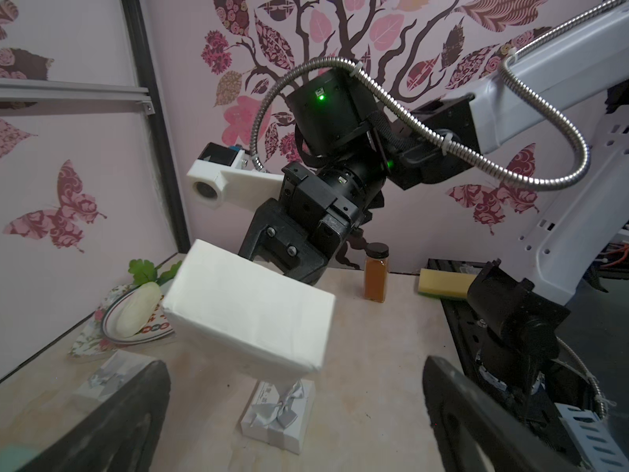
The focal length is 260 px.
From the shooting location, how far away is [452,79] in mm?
554

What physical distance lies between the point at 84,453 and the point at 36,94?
2.032 feet

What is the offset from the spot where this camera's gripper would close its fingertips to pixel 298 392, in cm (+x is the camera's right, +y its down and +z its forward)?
(-1.5, 14.7, 26.0)

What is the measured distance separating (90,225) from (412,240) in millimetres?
766

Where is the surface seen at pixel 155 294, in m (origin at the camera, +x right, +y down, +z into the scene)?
(-0.332, 0.112, 0.525)

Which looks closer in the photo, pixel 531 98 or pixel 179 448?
pixel 531 98

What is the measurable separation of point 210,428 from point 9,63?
63.2 cm

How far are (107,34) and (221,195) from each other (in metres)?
0.64

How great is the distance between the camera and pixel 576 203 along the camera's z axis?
0.990 ft

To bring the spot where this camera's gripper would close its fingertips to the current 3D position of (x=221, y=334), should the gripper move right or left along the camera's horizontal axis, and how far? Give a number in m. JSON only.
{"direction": "left", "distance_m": 0.032}

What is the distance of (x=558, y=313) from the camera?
32.3 cm

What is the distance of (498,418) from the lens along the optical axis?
2.81 inches

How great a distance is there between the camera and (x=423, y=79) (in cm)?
56.1

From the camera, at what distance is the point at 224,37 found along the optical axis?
59.3cm

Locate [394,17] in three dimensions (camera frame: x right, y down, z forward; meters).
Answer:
(0.157, -0.409, 0.525)

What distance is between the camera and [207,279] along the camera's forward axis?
0.387ft

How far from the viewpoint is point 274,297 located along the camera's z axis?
122 millimetres

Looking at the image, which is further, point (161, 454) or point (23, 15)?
point (23, 15)

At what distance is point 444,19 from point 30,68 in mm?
770

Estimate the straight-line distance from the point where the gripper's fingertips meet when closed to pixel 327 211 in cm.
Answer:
11.0

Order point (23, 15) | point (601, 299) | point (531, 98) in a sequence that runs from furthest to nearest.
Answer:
point (601, 299), point (23, 15), point (531, 98)

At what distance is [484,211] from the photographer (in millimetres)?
647

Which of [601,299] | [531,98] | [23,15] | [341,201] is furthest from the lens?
[601,299]

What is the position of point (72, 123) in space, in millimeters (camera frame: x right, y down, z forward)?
(-501, -217, 496)

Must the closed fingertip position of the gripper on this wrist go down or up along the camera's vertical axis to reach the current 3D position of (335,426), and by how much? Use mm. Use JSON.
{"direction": "down", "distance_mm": 180}

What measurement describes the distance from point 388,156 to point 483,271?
10.03 inches

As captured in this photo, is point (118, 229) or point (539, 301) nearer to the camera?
point (539, 301)
